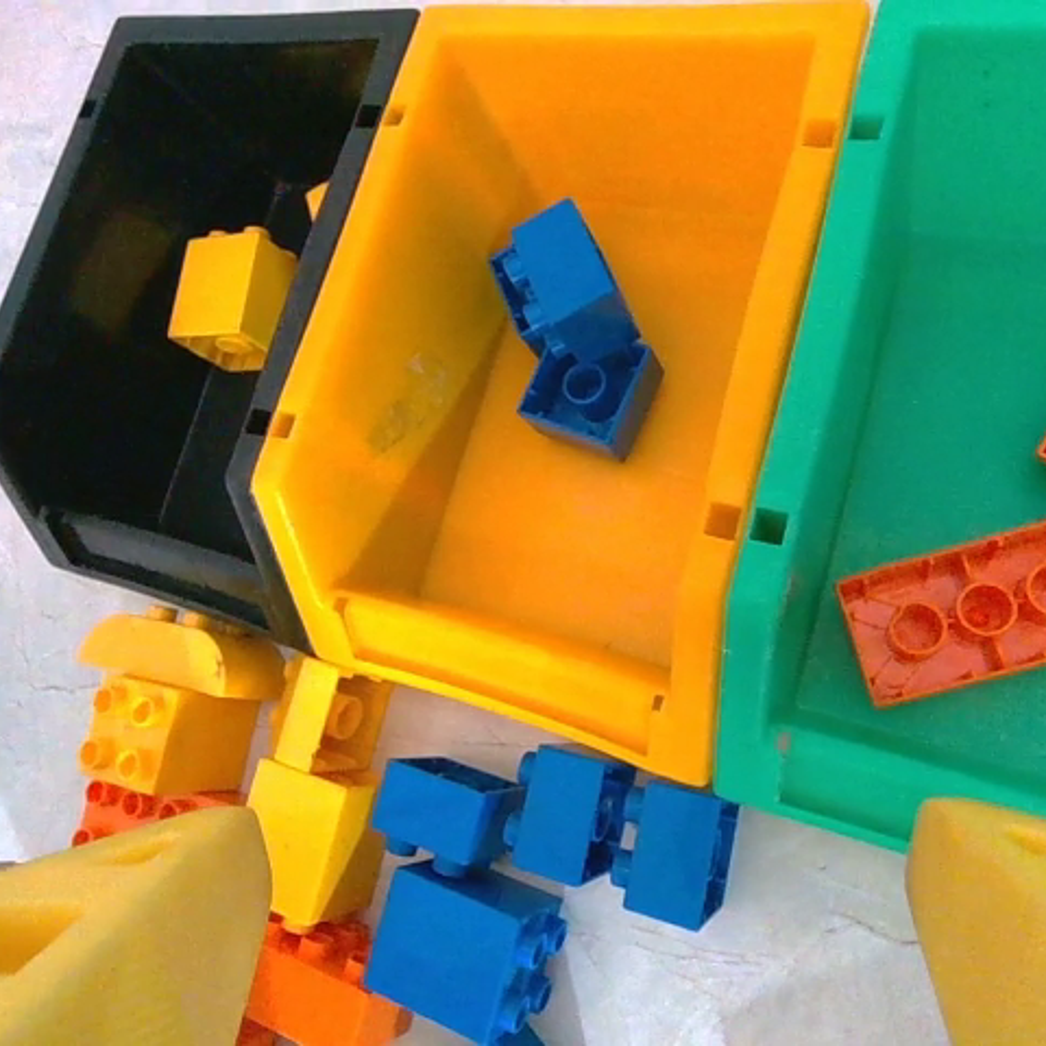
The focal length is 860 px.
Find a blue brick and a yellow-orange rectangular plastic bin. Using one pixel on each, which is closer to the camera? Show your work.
Blue brick: at (463, 946), depth ≈ 21.7 cm
Yellow-orange rectangular plastic bin: at (478, 561), depth ≈ 27.2 cm
Depths: 21.7 < 27.2
Answer: blue brick
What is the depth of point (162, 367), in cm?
31.2
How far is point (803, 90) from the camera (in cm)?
20.5
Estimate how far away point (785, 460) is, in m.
0.168
